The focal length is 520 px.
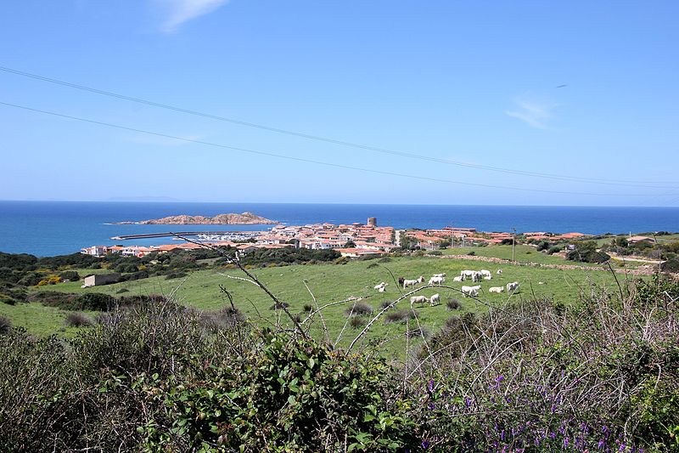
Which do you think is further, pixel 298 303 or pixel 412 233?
pixel 412 233

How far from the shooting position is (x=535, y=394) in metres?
4.08

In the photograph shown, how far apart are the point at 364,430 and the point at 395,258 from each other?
38.9 m

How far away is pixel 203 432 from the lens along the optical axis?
3090mm

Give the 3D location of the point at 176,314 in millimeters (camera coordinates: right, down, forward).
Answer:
(-2314, 1250, 7348)

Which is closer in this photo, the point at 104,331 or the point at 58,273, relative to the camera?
the point at 104,331

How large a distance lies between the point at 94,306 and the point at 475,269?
20.8 meters

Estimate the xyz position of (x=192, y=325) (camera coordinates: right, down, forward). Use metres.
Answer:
(-2.10, 1.42, 7.41)

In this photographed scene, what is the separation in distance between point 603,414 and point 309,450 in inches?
101

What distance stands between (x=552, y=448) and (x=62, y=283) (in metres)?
45.8

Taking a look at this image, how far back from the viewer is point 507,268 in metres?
29.3

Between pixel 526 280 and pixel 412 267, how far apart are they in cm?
960

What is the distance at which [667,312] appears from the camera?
5816mm

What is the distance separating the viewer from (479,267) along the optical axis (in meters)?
30.8

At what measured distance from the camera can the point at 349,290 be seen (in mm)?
27812

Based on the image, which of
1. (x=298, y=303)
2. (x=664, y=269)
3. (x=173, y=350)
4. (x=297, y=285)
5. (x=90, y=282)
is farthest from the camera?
(x=90, y=282)

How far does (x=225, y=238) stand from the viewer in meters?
61.8

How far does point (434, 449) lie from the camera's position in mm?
3145

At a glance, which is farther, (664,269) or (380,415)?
(664,269)

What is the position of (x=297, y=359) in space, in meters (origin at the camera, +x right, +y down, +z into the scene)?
(-0.24, 0.77, 3.00)

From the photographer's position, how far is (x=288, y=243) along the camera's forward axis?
3000 inches

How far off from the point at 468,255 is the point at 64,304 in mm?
25768

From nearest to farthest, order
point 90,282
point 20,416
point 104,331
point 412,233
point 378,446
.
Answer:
point 378,446 < point 20,416 < point 104,331 < point 90,282 < point 412,233
